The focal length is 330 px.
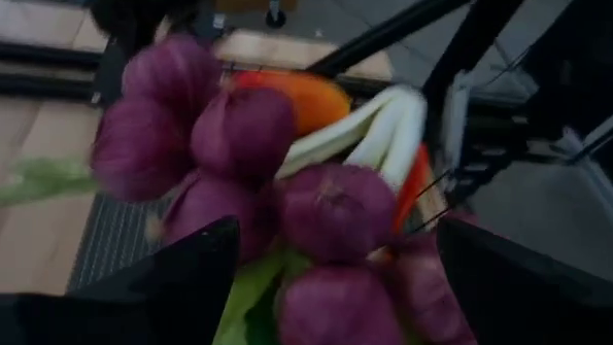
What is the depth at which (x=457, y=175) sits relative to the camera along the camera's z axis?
447 millimetres

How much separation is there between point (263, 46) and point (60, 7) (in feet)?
0.962

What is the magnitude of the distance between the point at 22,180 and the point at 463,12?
426mm

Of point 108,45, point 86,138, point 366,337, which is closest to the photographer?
point 366,337

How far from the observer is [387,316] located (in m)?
0.137

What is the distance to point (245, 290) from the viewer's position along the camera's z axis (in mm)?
142

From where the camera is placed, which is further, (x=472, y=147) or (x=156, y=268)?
(x=472, y=147)

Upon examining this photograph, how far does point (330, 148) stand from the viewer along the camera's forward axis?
0.271 metres

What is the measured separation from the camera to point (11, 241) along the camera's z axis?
11.37 inches

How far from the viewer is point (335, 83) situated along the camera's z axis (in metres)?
0.481

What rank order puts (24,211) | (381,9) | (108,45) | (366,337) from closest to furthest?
1. (366,337)
2. (24,211)
3. (108,45)
4. (381,9)

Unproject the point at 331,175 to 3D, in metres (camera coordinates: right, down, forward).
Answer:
(0.011, 0.001, 0.143)

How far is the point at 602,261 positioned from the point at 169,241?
6.866 ft

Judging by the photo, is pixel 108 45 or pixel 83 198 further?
pixel 108 45

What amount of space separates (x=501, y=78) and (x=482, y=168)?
90.35 inches

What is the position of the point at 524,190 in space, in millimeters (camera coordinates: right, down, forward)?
(1167, 93, 1739)

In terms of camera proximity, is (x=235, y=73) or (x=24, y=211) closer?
(x=24, y=211)

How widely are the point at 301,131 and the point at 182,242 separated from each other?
0.221 metres

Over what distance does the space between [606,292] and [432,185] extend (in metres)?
0.393

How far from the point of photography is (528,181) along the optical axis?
5.851 feet

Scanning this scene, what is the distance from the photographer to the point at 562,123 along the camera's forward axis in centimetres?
54.9

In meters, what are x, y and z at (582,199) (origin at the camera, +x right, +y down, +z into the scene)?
(1.538, 0.149, 1.799)

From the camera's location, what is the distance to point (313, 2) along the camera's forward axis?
94.55 inches
